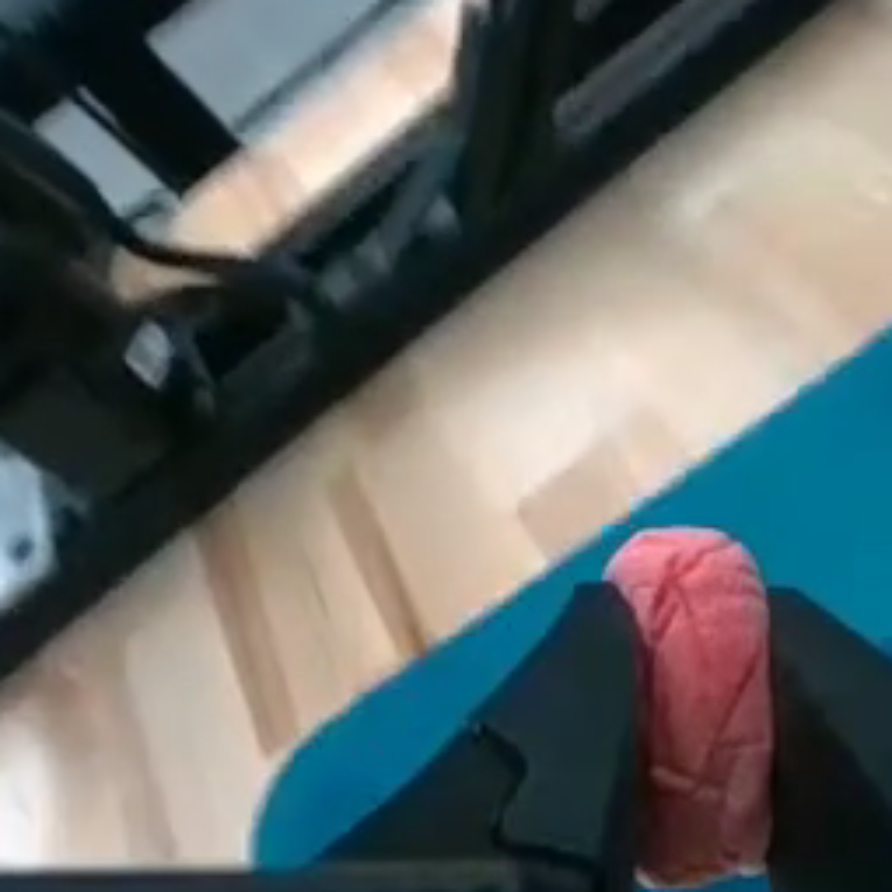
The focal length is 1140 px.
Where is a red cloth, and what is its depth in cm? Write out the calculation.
Location: (687, 578)
Edge pixels: (679, 530), (720, 877)
Size in pixels = sqrt((720 - 679)**2 + (877 - 530)**2) = 349 px
Real size ~ 3.0 cm
Depth = focal length * real size / size in pixels = 1140 * 3.0 / 349 = 9.8 cm
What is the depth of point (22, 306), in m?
0.30
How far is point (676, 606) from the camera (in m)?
0.10
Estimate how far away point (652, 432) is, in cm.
29.0
